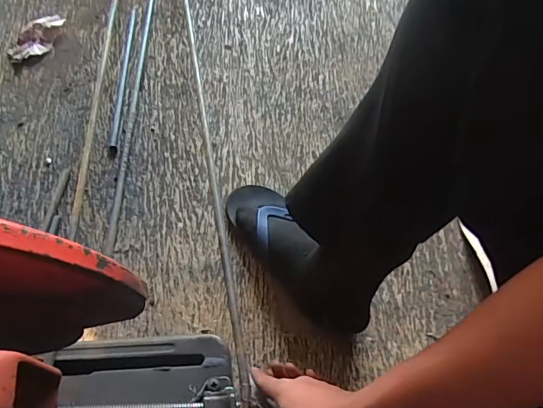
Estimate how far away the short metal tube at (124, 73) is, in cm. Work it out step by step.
Endpoints: (135, 7), (111, 156)
Real span ≈ 28.0 cm
Apparent span = √((135 − 111)² + (156 − 7)²) = 151 px
Focal length ≈ 430 px
Depth = focal length × real span ÷ apparent span = 430 × 28.0 ÷ 151 = 79.7 cm
